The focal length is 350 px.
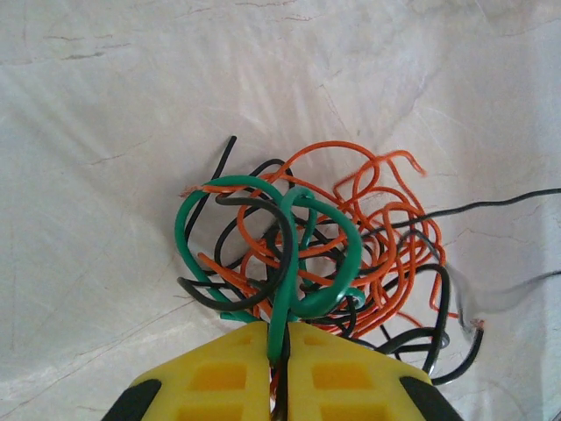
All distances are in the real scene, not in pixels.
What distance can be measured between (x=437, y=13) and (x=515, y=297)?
0.216 metres

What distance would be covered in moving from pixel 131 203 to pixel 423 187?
141 mm

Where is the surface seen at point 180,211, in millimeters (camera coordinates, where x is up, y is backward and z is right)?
(0, -106, -29)

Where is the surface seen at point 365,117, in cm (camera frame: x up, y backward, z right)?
(4.0, -14.7, 3.9)

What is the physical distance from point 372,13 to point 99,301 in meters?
0.146

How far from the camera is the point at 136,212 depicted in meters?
0.103

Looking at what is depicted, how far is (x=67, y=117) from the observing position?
9.0cm

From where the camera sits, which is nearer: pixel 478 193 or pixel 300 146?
pixel 300 146

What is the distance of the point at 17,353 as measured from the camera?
0.093 meters

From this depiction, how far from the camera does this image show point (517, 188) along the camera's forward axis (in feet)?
0.763

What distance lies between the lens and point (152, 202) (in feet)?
0.345

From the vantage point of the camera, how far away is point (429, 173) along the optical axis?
0.177m

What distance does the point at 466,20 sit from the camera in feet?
0.568

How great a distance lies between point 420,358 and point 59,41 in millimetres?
221

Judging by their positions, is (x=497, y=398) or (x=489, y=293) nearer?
(x=489, y=293)

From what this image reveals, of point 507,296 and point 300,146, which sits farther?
point 507,296

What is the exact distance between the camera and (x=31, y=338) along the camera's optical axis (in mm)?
94
